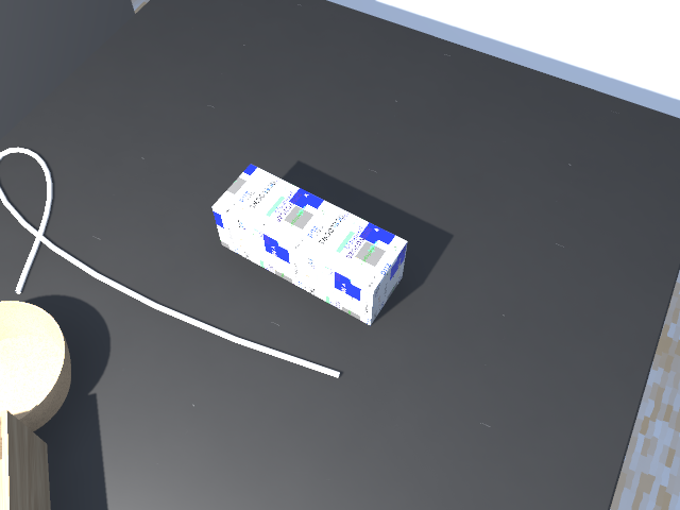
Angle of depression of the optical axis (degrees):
57 deg
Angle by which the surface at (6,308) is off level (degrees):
83 deg
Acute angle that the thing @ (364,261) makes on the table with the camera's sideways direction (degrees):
32 deg
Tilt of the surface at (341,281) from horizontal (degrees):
89 deg
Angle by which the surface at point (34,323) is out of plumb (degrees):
14 deg
